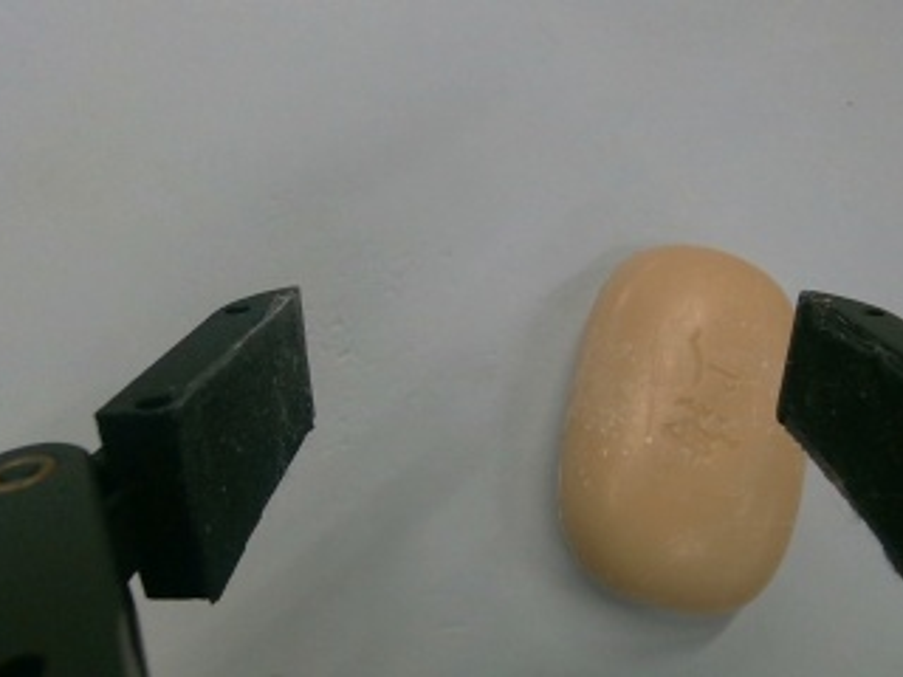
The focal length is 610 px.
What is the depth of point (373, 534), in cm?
15.0
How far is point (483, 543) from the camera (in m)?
0.152
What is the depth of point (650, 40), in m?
0.216
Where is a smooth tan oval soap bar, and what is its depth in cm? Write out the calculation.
Pixel: (681, 489)
Opposite edges: (658, 605), (717, 252)
Size in the image = √((717 - 658)² + (605 - 252)²) = 358 px
Actual size ≈ 8.5 cm
Depth = focal length × actual size / size in the image = 610 × 8.5 / 358 = 14.5 cm
